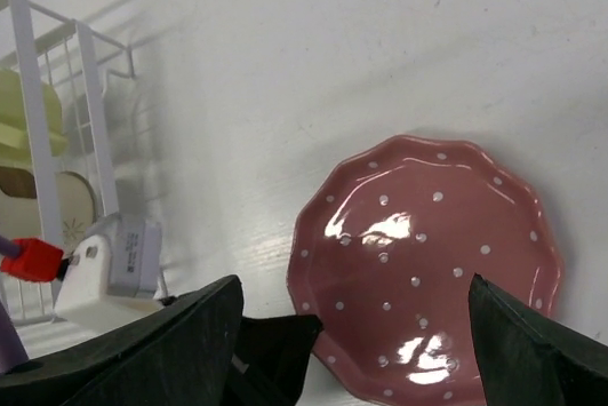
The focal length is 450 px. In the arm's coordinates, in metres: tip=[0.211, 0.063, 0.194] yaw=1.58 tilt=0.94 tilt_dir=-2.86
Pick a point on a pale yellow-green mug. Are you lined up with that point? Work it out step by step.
Pale yellow-green mug: pixel (10, 126)
Going straight down, the gripper lands at: (453, 264)
Gap right in the image: about -0.328 m
Gap up in the image: about 0.106 m
Image right, in the arm's axes = (cos(yaw), sin(yaw)) = (cos(1.58), sin(1.58)) = (-0.009, 1.000)
Image up, in the arm's axes = (-sin(yaw), cos(yaw)) = (-1.000, -0.009)
Move = gap right * image right + gap up * image up = -0.328 * (-0.009, 1.000) + 0.106 * (-1.000, -0.009) = (-0.103, -0.329) m
Target = tip + move = (0.211, 0.063) + (-0.103, -0.329) = (0.108, -0.266) m
Distance to move = sqrt((-0.103)^2 + (-0.329)^2) = 0.345 m
Lined up (within 0.02 m)? 0.345 >= 0.02, so no
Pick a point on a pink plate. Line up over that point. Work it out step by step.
Pink plate: pixel (414, 215)
Going straight down, the gripper lands at: (453, 264)
Gap right in the image: about -0.029 m
Gap up in the image: about 0.035 m
Image right, in the arm's axes = (cos(yaw), sin(yaw)) = (cos(1.58), sin(1.58)) = (-0.009, 1.000)
Image up, in the arm's axes = (-sin(yaw), cos(yaw)) = (-1.000, -0.009)
Move = gap right * image right + gap up * image up = -0.029 * (-0.009, 1.000) + 0.035 * (-1.000, -0.009) = (-0.035, -0.029) m
Target = tip + move = (0.211, 0.063) + (-0.035, -0.029) = (0.176, 0.034) m
Distance to move = sqrt((-0.035)^2 + (-0.029)^2) = 0.045 m
Lined up before moving (within 0.02 m)? 0.045 >= 0.02, so no
